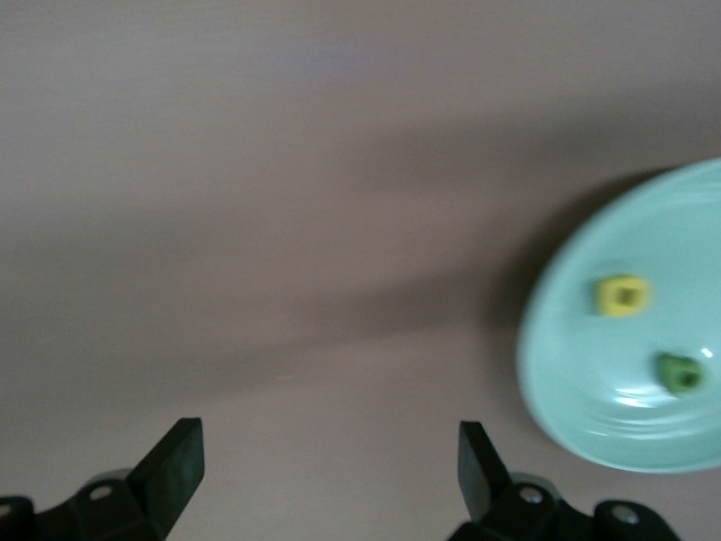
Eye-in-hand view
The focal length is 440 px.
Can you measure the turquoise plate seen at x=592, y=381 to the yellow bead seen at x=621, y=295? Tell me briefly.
Around 0.059 m, point to point.
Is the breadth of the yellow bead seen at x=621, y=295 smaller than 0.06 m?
Yes.
